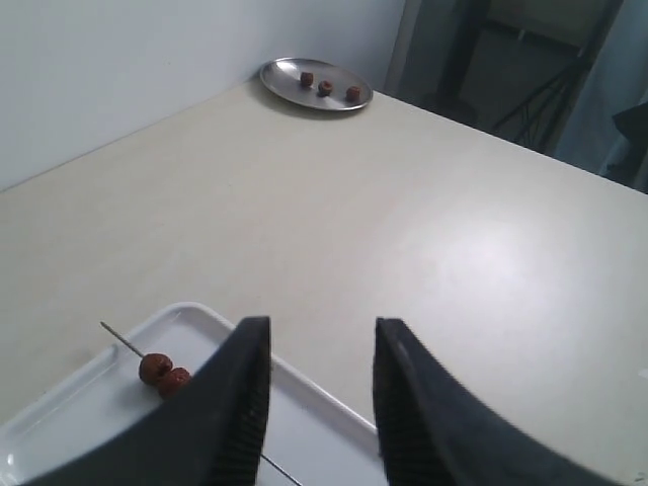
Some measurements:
What's the distance to the skewer near column 123, row 339 from the camera position? Answer in centimetres. Approximately 42 cm.
Give me the direct distance from the spot at column 81, row 113 to the skewer near column 123, row 339. Answer in centimetres. Straight line: 33 cm.
In this picture, how far from the camera is the dark stand near column 506, row 61? Answer in centimetres. That's 244 cm.
Estimate the distance that separates the round metal plate near column 334, row 74 and the tray near column 82, row 406. Answer in centimetres. Close to 75 cm.
The spot at column 378, row 108 — depth? Answer in centimetres. Depth: 86 cm.
Which of the spot at column 411, row 437 and the round metal plate near column 334, row 74 is at the greater distance from the camera? The round metal plate near column 334, row 74 is further.
Of the tray near column 82, row 406 and the spot at column 491, row 278, which sits deeper in the scene? The spot at column 491, row 278, I'd say.
How far does the spot at column 38, row 417 lie from the point of view of this shot? Answer in centimetres. Depth: 36 cm.
